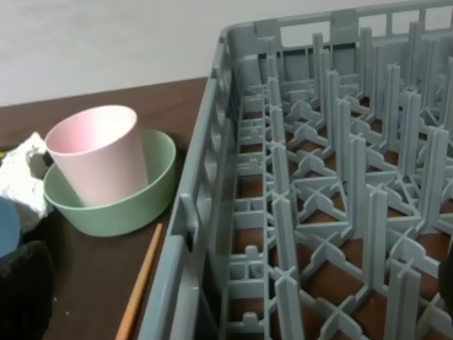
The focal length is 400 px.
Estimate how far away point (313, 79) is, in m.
0.52
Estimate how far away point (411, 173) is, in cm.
34.4
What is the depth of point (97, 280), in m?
0.31
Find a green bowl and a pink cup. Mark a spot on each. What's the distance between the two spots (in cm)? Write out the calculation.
Green bowl: at (112, 220), depth ≈ 31.8 cm
Pink cup: at (106, 154), depth ≈ 30.2 cm
Gap in the image plane ≈ 5.4 cm
Depth gap = 31.8 - 30.2 = 1.6 cm
Total distance = √(gap in the image plane² + depth gap²) = √(5.4² + 1.6²) = 5.6 cm
